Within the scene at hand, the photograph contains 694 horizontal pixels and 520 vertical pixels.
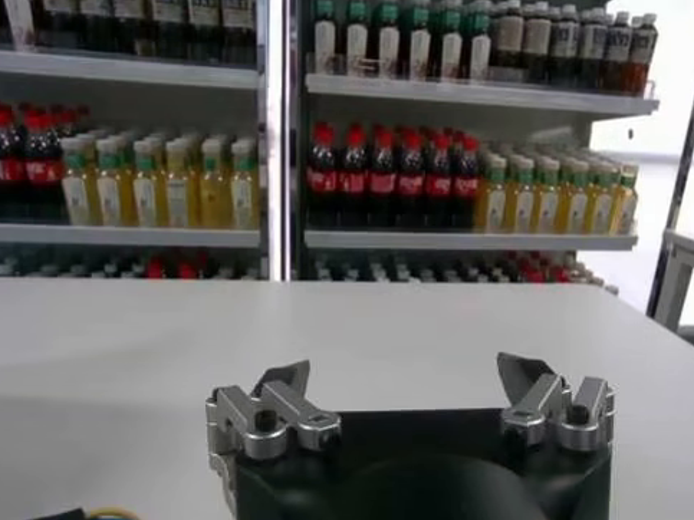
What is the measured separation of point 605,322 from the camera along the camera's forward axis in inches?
21.29

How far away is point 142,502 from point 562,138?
1.544 metres

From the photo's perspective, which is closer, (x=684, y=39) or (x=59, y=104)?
(x=59, y=104)

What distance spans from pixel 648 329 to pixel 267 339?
0.435 metres

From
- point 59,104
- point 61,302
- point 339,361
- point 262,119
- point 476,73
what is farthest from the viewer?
point 59,104

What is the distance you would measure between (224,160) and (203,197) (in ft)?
0.331

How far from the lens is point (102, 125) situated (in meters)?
1.386

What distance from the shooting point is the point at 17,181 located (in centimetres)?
111.9

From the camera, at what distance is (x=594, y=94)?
1.118 metres

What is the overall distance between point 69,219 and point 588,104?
1.255 metres

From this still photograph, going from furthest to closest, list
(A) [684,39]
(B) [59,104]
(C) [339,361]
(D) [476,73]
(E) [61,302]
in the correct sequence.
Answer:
(A) [684,39] → (B) [59,104] → (D) [476,73] → (E) [61,302] → (C) [339,361]

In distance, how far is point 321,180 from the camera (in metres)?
1.136

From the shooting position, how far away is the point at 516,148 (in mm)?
1373

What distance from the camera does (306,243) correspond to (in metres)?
1.153

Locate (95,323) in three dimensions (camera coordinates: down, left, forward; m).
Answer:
(0.065, 0.253, 0.509)

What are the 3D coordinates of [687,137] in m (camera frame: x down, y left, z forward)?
(-0.293, -0.809, 1.052)

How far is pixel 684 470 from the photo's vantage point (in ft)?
1.010

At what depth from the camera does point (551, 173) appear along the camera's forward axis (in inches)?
45.56

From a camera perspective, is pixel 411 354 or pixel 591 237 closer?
pixel 411 354

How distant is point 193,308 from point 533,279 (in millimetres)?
958

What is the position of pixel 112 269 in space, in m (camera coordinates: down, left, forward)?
(0.025, 0.602, 1.297)

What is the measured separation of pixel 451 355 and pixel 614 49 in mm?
1051

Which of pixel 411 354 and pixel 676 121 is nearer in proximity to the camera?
pixel 411 354
